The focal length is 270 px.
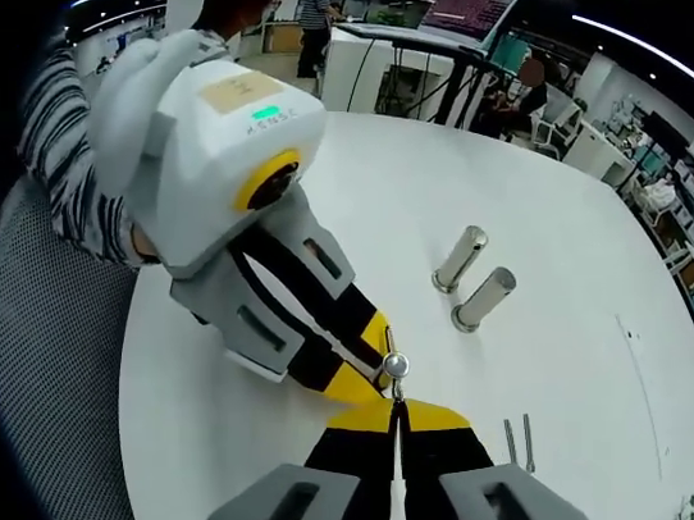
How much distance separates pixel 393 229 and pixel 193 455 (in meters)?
0.260

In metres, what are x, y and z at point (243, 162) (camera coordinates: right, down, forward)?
(-0.028, -0.026, 0.065)

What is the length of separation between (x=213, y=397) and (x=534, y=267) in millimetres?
342

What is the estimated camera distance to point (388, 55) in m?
1.369

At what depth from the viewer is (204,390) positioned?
0.153 m

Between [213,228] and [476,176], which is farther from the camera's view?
[476,176]

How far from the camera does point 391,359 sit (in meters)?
0.121

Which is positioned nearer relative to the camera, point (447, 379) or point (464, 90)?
point (447, 379)

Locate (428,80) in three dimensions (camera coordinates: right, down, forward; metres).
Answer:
(0.573, -1.428, 1.716)

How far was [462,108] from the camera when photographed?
59.15 inches

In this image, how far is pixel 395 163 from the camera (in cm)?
34.8

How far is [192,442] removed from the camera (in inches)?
5.06

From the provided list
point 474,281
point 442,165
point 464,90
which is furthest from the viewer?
point 464,90

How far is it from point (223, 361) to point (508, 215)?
0.365 meters

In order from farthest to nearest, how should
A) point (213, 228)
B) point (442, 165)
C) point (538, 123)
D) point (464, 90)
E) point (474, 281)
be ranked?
1. point (538, 123)
2. point (464, 90)
3. point (442, 165)
4. point (474, 281)
5. point (213, 228)

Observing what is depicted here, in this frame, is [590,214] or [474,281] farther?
[590,214]

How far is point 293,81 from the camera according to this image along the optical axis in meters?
2.725

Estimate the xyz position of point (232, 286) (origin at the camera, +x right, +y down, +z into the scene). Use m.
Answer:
(-0.050, 0.011, 0.111)

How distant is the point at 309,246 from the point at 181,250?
0.247ft

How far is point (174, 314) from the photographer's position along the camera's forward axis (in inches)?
7.24

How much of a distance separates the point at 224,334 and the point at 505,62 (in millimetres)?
1843

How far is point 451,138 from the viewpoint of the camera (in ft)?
1.440

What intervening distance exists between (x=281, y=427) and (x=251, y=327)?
8.4 centimetres
